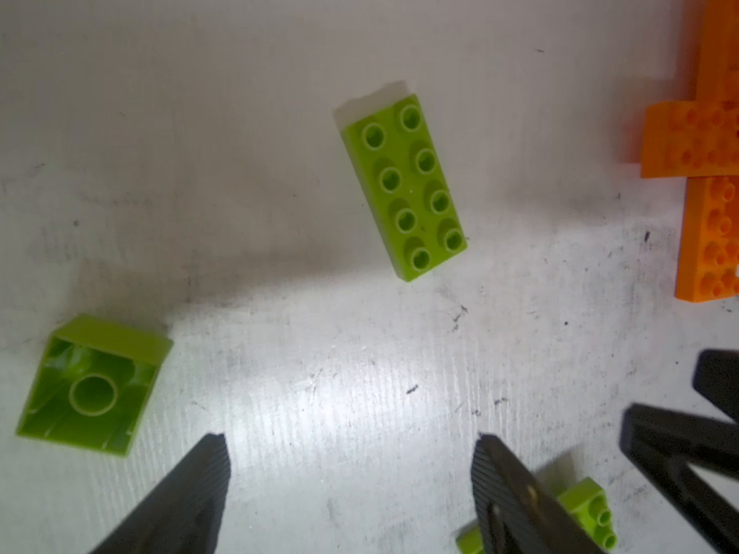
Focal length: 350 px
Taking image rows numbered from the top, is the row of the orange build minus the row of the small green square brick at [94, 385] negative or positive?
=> Negative.
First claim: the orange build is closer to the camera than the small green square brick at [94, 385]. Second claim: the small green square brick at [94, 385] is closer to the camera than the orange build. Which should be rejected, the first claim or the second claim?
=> The first claim.
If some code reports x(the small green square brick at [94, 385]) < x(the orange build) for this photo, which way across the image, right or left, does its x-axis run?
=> Right.
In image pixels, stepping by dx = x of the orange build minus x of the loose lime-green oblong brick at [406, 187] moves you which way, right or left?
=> Right.
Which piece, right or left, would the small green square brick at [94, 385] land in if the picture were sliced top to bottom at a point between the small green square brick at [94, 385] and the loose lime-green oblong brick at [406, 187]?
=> Left.
